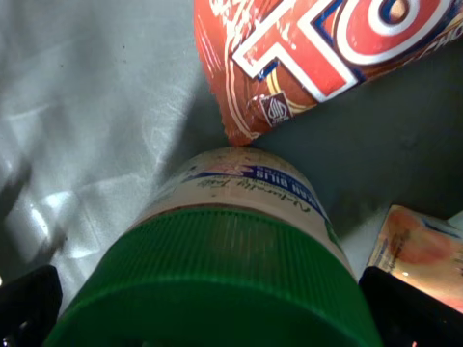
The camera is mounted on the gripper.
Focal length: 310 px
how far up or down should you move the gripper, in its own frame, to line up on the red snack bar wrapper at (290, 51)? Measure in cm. up by 6.4
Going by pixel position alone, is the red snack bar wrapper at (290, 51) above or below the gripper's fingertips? above
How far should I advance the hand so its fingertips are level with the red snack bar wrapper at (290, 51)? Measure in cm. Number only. 3.0
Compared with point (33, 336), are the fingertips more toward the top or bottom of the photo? top
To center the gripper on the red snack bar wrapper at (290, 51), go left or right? right
